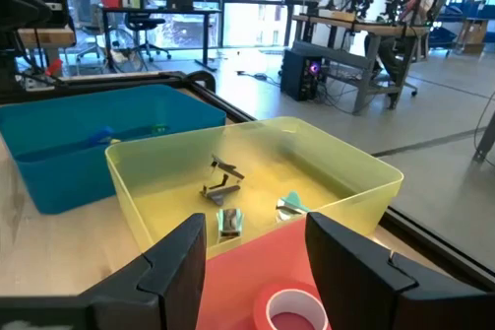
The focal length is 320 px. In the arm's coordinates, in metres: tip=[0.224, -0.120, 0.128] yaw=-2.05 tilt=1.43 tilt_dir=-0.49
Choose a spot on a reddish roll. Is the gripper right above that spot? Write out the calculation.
Reddish roll: at (285, 297)
Going straight down, the gripper lands: below the picture
Offset right in the picture ≈ 0.033 m
Offset up in the picture ≈ 0.080 m
Picture right, in the arm's axes = (cos(yaw), sin(yaw)) = (cos(-2.05), sin(-2.05)) = (-0.461, -0.887)
Picture up, in the arm's axes = (-sin(yaw), cos(yaw)) = (0.887, -0.461)
Move = offset right * picture right + offset up * picture up = 0.033 * (-0.461, -0.887) + 0.080 * (0.887, -0.461) = (0.056, -0.066) m
Goal = tip + move = (0.224, -0.120) + (0.056, -0.066) = (0.280, -0.186) m
Distance to move = sqrt(0.056^2 + (-0.066)^2) = 0.087 m
Lined up (within 0.02 m)? 0.087 >= 0.02, so no
